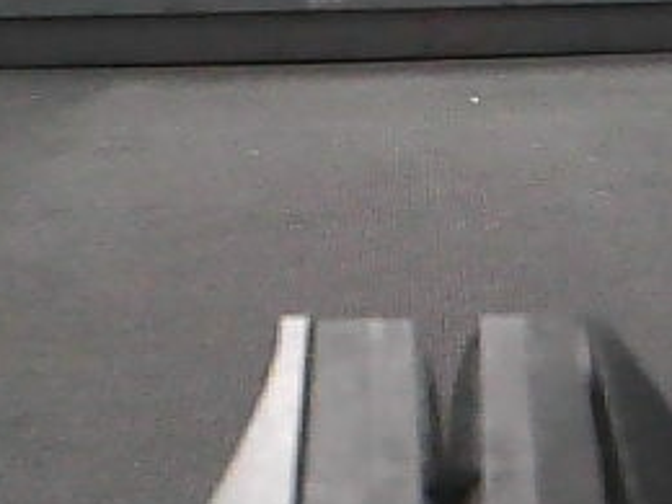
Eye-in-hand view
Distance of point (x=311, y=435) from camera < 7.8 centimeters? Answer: Nope
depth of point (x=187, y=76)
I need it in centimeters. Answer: Roughly 94.0 centimeters from the viewpoint.
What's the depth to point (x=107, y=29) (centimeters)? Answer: 96.9 centimeters.
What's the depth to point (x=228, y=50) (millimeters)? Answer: 966 millimeters or so.
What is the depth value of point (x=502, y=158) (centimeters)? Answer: 73.7 centimeters or so.
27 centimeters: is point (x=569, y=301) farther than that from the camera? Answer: Yep
